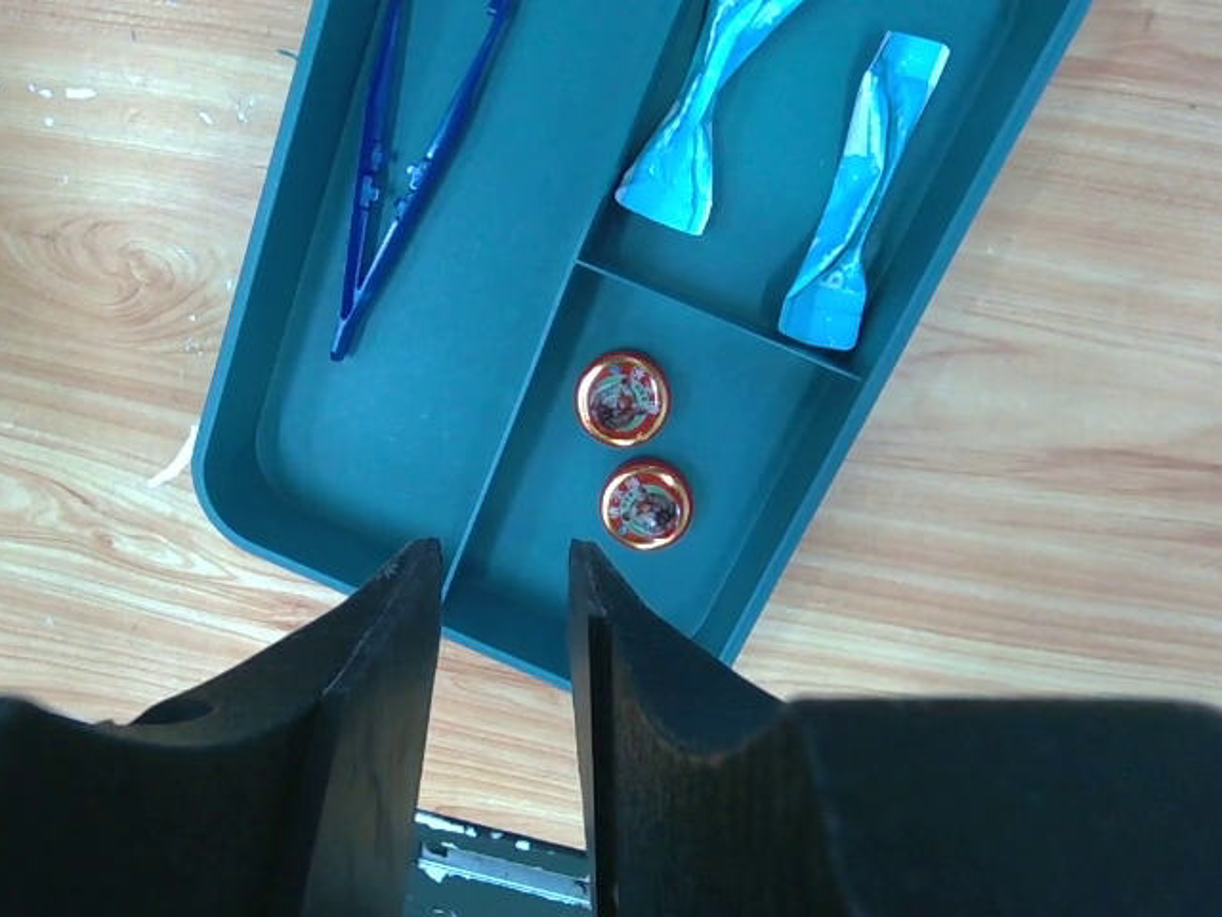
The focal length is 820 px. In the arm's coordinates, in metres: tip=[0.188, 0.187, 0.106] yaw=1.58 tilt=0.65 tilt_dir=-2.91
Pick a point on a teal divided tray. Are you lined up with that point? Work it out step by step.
Teal divided tray: pixel (363, 440)
Going straight down, the gripper lands at: (566, 450)
Gap right in the image ≈ -0.060 m
Gap up in the image ≈ 0.001 m
Image right, in the arm's axes = (cos(yaw), sin(yaw)) = (cos(1.58), sin(1.58)) = (-0.009, 1.000)
Image up, in the arm's axes = (-sin(yaw), cos(yaw)) = (-1.000, -0.009)
Move = gap right · image right + gap up · image up = -0.060 · (-0.009, 1.000) + 0.001 · (-1.000, -0.009) = (0.000, -0.060) m
Target = tip + move = (0.188, 0.187) + (0.000, -0.060) = (0.188, 0.127) m
Distance to move = √(0.000² + (-0.060)²) = 0.060 m
Lined up (within 0.02 m)? 0.060 ≥ 0.02, so no
